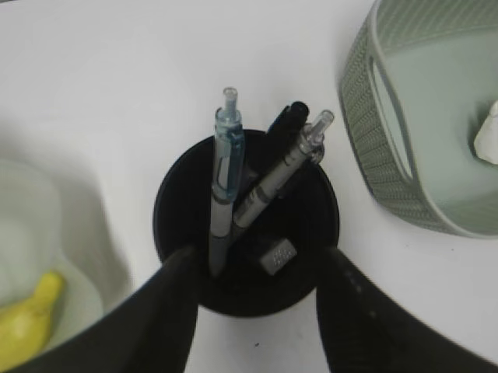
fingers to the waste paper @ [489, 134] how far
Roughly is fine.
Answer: Around 24 cm.
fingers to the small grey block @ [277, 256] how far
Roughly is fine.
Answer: Around 6 cm.
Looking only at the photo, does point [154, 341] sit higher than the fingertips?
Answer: No.
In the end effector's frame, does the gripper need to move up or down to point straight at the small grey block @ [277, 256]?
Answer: Down.
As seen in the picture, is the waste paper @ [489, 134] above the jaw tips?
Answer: Yes.
